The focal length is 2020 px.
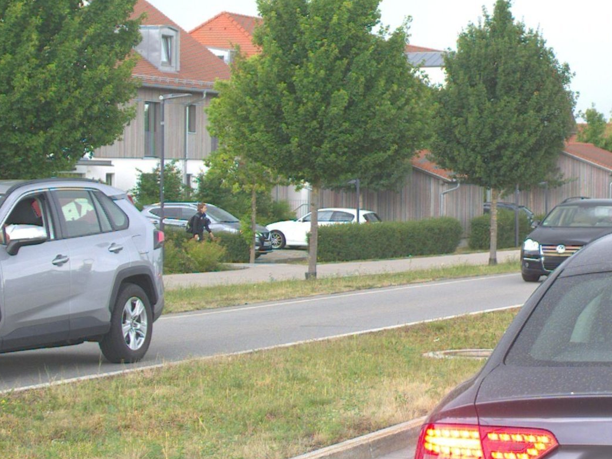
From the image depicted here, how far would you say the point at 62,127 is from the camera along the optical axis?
1191 inches

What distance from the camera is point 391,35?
42338mm

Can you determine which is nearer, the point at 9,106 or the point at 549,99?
the point at 9,106

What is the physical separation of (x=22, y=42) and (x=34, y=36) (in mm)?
249

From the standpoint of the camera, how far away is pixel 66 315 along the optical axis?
16703 millimetres

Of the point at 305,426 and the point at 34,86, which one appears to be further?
the point at 34,86

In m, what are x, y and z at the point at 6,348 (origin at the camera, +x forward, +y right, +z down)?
(15.91, -2.36, 0.93)

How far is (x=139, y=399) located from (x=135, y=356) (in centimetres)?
424

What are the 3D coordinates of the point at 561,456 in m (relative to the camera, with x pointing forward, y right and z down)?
(4.97, 0.63, 0.56)

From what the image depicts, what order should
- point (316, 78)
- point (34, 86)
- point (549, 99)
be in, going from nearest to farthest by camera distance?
point (34, 86)
point (316, 78)
point (549, 99)

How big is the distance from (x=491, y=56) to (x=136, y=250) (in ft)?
115

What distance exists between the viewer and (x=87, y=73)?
29788 mm

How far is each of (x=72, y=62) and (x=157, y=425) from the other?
688 inches

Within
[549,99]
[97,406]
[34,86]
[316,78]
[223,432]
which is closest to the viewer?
[223,432]

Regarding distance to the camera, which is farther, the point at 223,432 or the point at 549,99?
the point at 549,99

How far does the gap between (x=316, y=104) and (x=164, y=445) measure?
2900cm

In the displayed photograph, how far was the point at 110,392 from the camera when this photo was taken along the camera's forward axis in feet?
46.3

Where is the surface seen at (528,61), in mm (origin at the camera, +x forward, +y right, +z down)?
(51688, 5717, -4285)

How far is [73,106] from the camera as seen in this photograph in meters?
29.4

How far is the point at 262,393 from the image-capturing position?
46.5ft

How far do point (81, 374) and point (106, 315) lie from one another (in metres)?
0.64

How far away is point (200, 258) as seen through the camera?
4718 cm

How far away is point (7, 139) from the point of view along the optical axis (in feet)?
96.9
